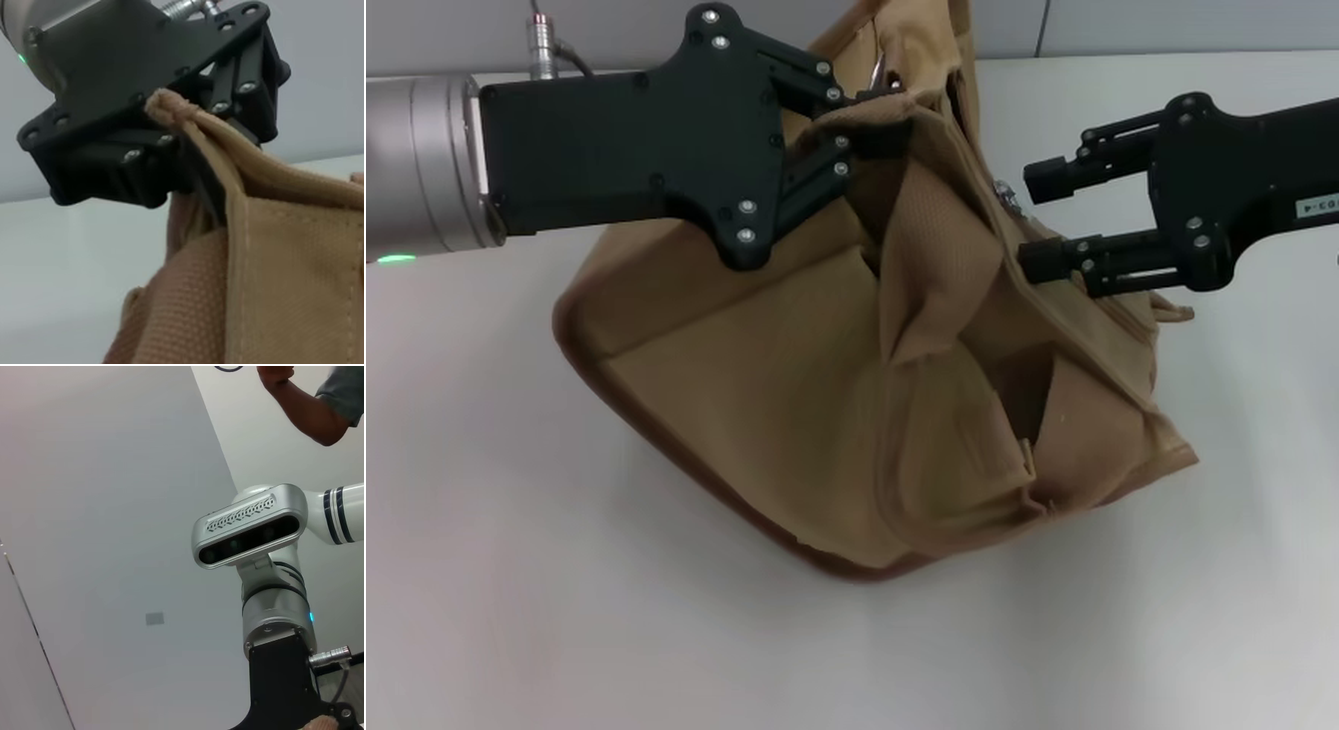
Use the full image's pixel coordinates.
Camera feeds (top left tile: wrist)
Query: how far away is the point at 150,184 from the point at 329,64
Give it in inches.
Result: It's about 27.1 in.
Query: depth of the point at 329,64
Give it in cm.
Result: The depth is 91.2 cm.
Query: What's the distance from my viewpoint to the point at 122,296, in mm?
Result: About 682 mm.
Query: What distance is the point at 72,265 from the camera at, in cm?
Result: Looks like 73.6 cm.
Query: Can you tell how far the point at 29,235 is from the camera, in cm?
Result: 79.6 cm.
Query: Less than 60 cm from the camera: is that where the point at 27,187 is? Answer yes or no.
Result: No.
